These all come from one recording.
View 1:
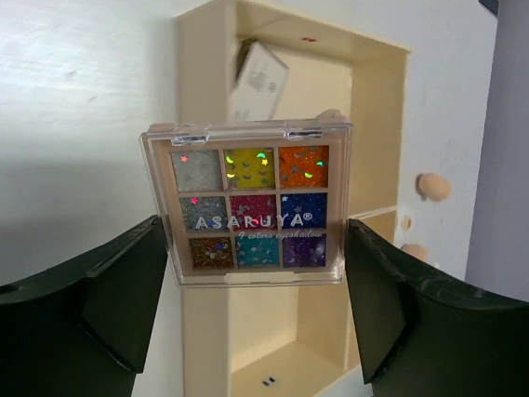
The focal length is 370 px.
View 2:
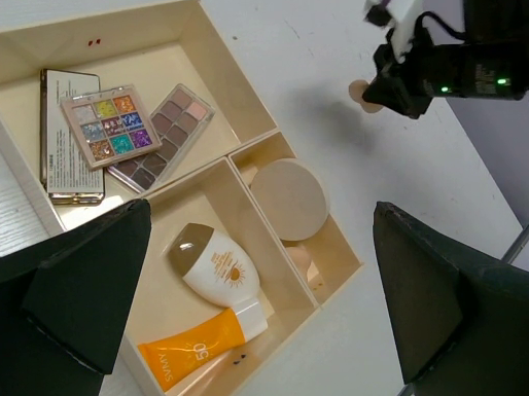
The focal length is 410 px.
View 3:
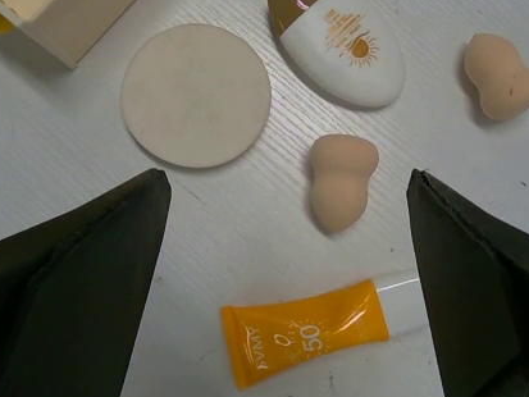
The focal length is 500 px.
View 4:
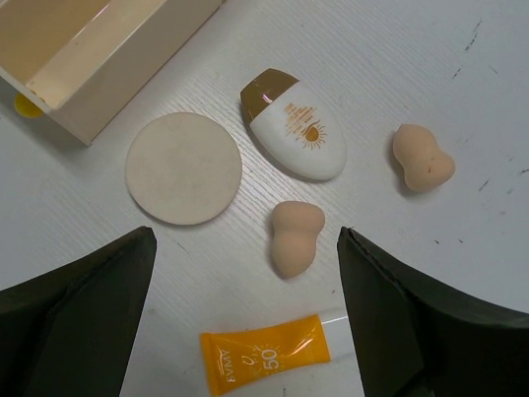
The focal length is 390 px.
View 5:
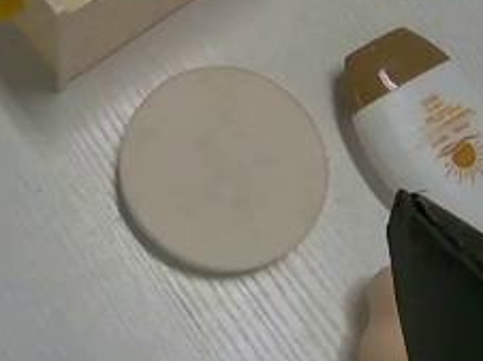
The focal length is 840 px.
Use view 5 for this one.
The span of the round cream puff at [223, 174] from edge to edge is 3.5 inches.
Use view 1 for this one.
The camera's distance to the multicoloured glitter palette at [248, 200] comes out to 5.3 inches.
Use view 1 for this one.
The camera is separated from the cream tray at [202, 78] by 10.2 inches.
